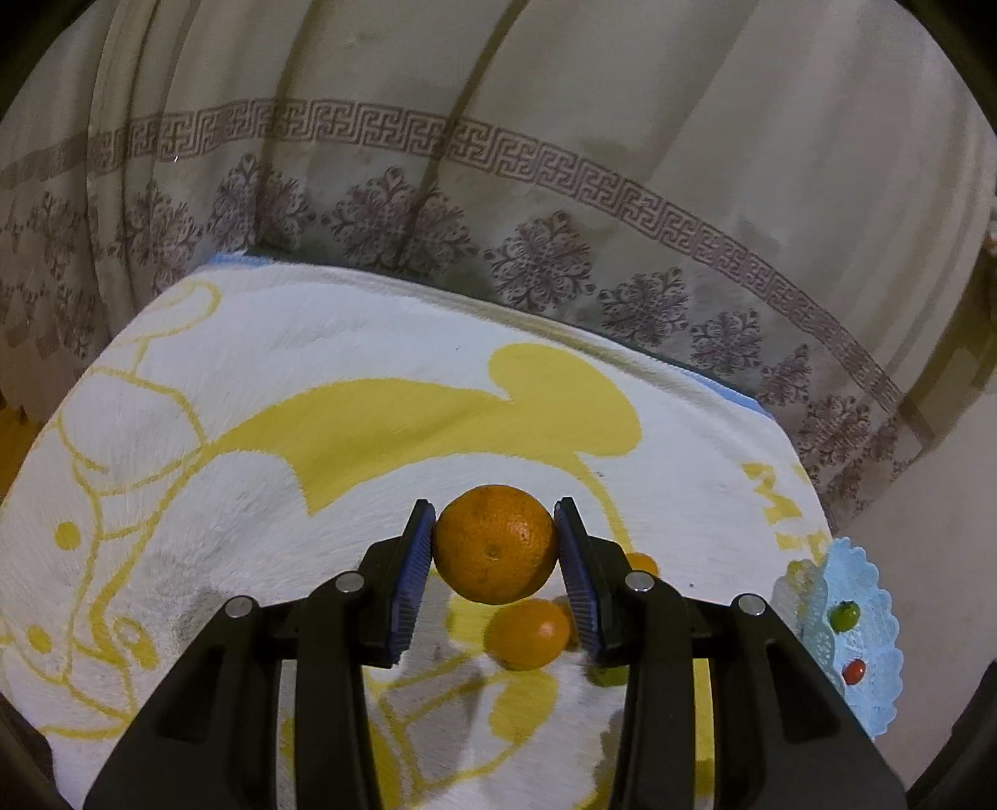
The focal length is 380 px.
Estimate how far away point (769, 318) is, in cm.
44.1
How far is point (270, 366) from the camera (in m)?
0.243
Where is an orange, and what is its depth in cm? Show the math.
Pixel: (493, 538)
Endpoints: (432, 544), (556, 544)
Apparent span = 556 − 432 = 124 px
Real span ≈ 3.7 cm
Depth = focal length × real span ÷ apparent span = 380 × 3.7 ÷ 124 = 11.3 cm
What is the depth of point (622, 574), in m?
0.083
